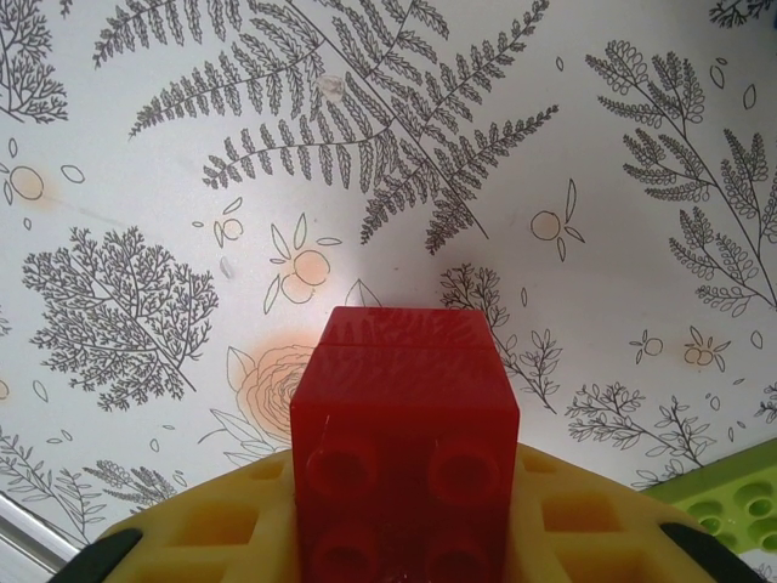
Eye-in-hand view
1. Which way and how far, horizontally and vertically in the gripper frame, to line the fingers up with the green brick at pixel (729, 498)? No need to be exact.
In the end effector's frame, pointing the fingers straight at the green brick at pixel (729, 498) calls for a shift of 11 cm right and 5 cm down.
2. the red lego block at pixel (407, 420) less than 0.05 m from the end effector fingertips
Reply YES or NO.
YES
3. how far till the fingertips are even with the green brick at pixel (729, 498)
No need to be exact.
That'd be 4 cm.
